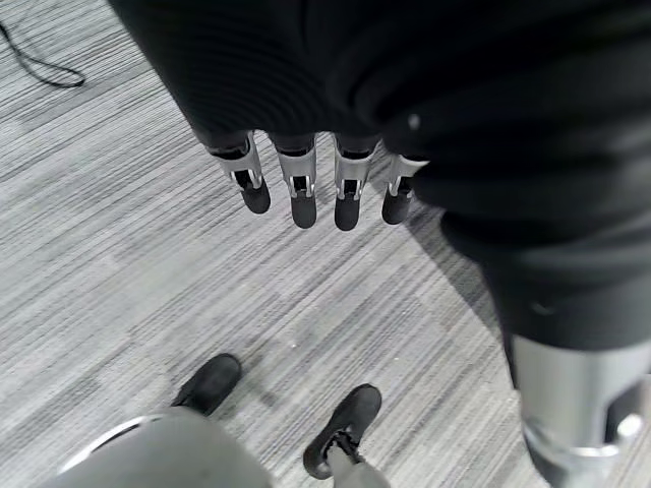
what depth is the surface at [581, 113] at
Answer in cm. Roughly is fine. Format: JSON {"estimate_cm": 5}
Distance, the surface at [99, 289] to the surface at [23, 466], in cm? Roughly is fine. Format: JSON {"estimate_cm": 29}
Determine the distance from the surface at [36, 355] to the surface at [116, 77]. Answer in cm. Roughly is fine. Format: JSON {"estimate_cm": 52}
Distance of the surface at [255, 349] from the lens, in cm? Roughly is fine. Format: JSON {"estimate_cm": 59}
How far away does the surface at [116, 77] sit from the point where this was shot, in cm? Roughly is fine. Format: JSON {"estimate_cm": 62}
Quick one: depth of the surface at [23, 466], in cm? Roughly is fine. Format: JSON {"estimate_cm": 49}
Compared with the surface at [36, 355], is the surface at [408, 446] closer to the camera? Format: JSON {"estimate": false}
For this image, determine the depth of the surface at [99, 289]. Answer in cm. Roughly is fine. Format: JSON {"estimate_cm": 55}
